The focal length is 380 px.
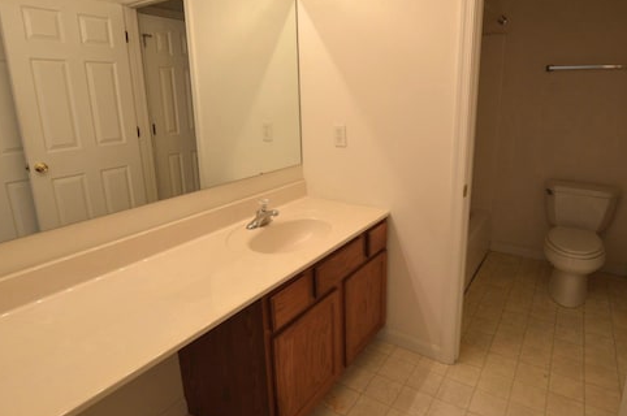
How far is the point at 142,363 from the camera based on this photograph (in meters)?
0.90

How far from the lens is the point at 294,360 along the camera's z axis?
1.41 m

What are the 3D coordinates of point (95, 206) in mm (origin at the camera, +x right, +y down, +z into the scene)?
(-712, -12, 1316)

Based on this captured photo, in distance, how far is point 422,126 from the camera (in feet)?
5.41

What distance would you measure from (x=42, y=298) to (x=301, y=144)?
4.19 ft

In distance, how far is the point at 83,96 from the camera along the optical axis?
1.25m

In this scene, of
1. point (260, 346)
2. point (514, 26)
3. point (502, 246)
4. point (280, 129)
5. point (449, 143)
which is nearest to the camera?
point (260, 346)

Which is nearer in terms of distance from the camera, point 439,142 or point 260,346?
point 260,346

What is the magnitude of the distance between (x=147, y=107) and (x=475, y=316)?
210cm

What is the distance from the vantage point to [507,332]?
6.98 feet

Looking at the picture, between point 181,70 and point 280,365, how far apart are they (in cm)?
118

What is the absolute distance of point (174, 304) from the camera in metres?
1.13

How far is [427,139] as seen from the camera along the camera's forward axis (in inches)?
65.0

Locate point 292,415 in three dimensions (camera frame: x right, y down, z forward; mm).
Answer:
(-72, 761, 1457)

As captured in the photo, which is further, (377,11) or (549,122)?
(549,122)

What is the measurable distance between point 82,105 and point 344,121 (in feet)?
3.56

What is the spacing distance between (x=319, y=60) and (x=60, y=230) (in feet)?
4.25

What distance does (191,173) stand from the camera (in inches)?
62.7

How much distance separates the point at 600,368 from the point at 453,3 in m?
1.89

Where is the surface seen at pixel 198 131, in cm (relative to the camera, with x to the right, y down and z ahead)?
(-48, -33, 163)

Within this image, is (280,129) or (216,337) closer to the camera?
(216,337)

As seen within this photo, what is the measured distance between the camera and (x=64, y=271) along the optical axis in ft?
4.07

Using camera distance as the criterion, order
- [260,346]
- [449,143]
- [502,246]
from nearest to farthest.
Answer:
[260,346] < [449,143] < [502,246]
